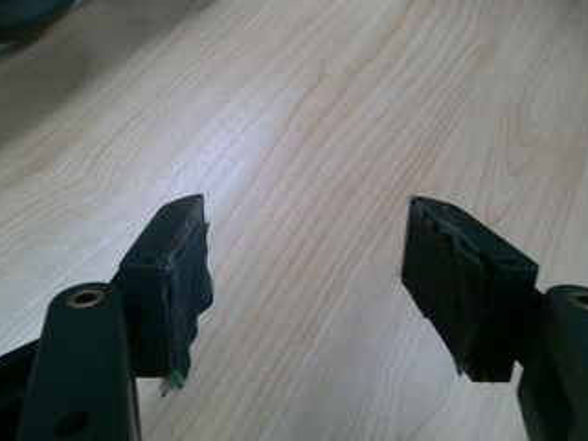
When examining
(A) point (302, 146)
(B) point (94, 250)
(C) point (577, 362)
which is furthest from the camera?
(A) point (302, 146)

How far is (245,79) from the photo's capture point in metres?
0.22

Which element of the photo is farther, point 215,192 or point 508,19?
point 508,19

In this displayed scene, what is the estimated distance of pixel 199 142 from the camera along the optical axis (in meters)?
0.19

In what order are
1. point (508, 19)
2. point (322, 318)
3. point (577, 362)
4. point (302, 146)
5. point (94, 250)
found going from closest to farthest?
point (577, 362)
point (94, 250)
point (322, 318)
point (302, 146)
point (508, 19)

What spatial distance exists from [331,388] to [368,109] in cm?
15.5

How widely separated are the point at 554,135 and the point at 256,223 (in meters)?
0.23

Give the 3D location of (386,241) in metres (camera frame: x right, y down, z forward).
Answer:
(0.047, 0.011, 0.207)

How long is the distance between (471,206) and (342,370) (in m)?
0.12

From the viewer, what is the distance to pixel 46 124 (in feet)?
0.56

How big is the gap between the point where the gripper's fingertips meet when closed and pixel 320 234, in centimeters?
8.5

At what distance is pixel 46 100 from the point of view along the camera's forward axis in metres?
0.18

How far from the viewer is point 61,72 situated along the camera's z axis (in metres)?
0.18

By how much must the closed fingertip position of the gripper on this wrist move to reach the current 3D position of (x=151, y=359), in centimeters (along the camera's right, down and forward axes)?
(-2.9, 2.4, -3.9)

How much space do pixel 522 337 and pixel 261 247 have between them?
0.12 m

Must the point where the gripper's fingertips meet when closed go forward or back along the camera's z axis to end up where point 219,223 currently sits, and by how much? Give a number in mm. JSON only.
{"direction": "forward", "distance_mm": 69}

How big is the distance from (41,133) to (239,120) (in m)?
0.09

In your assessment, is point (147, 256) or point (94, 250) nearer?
point (147, 256)

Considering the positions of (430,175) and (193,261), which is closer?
(193,261)

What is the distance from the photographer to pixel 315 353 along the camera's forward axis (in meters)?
0.17

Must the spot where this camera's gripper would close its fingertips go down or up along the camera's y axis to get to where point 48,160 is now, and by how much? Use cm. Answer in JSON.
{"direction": "up", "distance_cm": 2.8}

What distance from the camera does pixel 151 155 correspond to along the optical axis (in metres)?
0.18

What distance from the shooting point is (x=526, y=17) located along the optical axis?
0.33 metres

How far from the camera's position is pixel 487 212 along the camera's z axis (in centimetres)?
23.8

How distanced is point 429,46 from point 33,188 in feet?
0.84

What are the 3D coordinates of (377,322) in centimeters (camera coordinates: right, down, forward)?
(3.8, 4.7, 18.9)

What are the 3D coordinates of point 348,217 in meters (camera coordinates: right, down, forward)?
(0.027, -0.001, 0.205)
